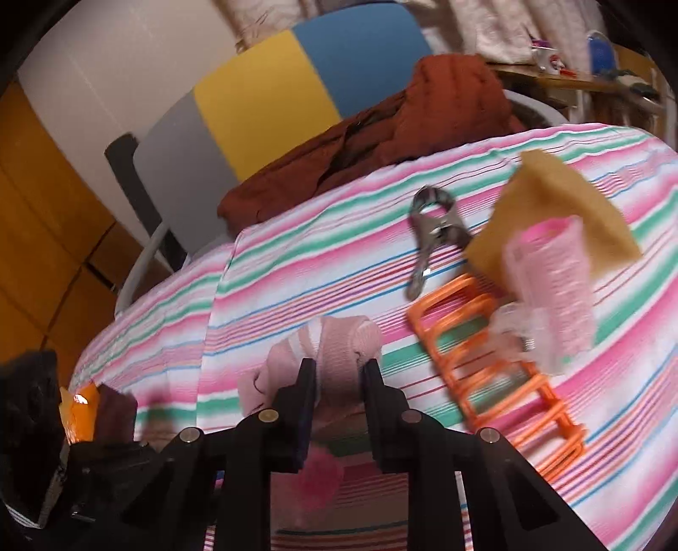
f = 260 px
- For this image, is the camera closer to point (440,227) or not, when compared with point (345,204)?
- Yes.
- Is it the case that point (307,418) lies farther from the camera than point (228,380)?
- No.
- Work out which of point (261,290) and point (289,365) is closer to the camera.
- Point (289,365).
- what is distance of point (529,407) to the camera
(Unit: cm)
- 10.1 cm.
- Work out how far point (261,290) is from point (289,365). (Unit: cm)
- 13.4 cm.
